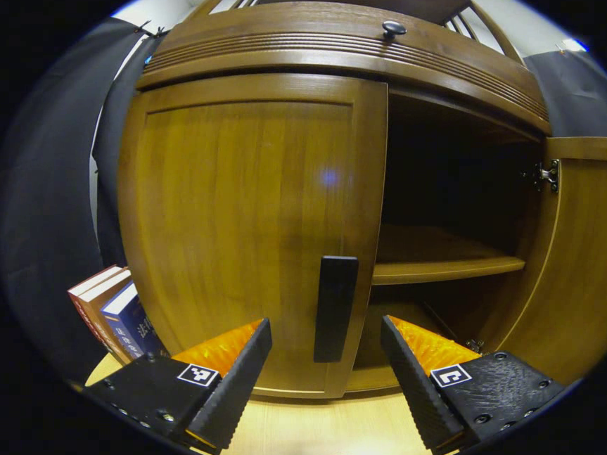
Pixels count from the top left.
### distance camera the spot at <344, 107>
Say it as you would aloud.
seven inches

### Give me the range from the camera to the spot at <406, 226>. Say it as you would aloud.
eighteen inches

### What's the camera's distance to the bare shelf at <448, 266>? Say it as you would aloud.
nine inches

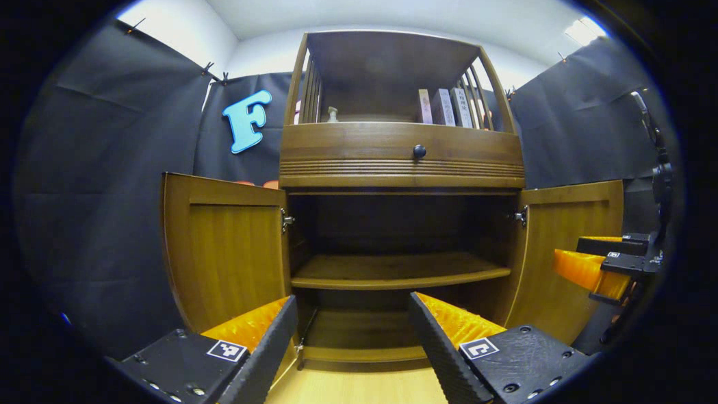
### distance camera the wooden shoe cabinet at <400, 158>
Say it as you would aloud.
seventeen inches

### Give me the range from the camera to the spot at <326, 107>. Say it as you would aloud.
thirty-four inches

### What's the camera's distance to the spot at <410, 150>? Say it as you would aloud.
seventeen inches

